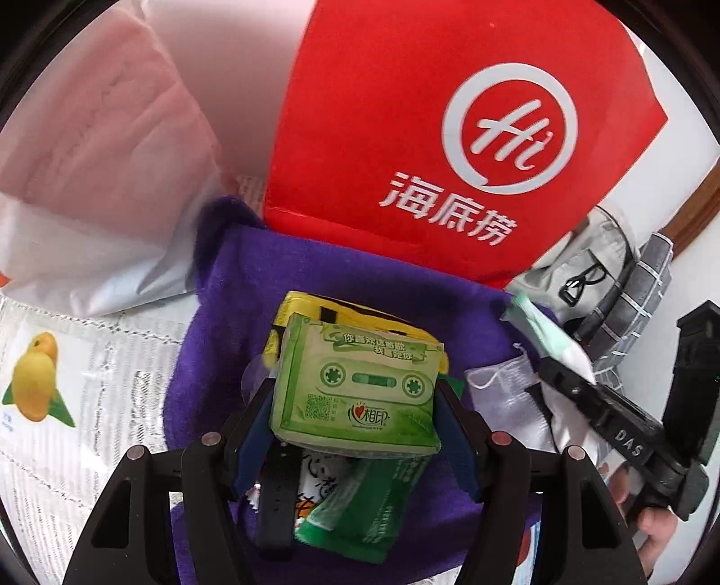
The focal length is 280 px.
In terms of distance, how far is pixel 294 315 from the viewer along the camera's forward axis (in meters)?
0.119

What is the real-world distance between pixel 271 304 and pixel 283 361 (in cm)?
6.8

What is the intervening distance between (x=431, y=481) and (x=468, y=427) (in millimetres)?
111

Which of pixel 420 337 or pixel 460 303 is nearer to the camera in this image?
pixel 420 337

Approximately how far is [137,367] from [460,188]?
223 millimetres

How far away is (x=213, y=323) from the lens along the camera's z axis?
13.0cm

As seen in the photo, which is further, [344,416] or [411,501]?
[411,501]

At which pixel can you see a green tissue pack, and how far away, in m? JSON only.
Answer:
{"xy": [360, 387], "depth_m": 0.106}

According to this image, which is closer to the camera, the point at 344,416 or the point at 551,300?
the point at 344,416

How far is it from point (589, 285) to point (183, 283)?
38.8 centimetres

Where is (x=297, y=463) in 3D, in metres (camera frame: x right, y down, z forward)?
(-0.030, 0.078, 0.126)

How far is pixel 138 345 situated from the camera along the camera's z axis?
0.440 ft

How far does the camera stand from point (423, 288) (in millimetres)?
203

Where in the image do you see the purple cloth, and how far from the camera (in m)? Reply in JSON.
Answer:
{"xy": [315, 279], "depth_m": 0.176}

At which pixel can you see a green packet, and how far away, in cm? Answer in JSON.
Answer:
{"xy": [360, 509], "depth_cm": 12.3}

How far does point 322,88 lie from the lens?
0.305 feet

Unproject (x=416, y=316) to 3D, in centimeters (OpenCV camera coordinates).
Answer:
(4.7, 0.3, 21.1)

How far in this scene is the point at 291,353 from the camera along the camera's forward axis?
0.355 ft

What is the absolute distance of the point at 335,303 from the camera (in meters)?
0.176

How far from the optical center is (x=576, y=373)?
14.7 cm
